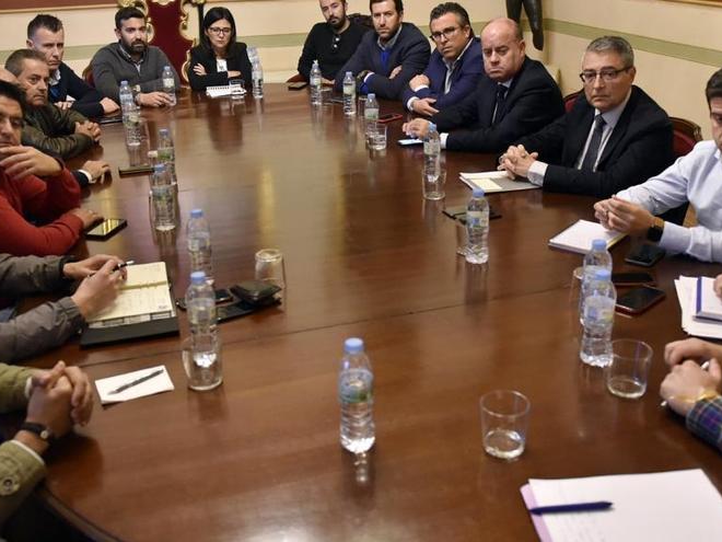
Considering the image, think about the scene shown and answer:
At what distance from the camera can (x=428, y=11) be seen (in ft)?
21.4

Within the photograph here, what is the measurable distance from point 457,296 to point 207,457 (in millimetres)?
806

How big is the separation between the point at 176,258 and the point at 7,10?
182 inches

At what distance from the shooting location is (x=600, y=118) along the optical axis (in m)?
2.75

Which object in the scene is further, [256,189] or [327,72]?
[327,72]

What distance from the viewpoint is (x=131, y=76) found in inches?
184

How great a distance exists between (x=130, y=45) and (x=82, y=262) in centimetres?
315

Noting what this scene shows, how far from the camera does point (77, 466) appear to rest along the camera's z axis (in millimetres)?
1274

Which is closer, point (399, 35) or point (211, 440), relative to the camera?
point (211, 440)

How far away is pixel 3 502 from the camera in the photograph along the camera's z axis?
1226 mm

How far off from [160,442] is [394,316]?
2.12 feet

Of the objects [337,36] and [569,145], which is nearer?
[569,145]

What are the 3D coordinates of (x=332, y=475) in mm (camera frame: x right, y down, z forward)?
(-48, 341, 1224)

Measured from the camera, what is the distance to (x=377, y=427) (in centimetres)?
134

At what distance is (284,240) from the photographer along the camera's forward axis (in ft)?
7.41

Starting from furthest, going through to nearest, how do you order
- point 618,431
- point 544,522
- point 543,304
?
point 543,304 → point 618,431 → point 544,522

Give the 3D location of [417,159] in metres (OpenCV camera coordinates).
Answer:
(0.24, -0.47, 3.10)

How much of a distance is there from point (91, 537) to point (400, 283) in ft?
3.38

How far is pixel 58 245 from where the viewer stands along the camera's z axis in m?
2.19

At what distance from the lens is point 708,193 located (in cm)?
227

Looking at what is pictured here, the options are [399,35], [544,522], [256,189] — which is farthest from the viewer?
[399,35]

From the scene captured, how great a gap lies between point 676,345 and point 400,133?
7.53ft

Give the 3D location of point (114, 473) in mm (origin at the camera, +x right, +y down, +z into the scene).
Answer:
(-417, 343, 1250)
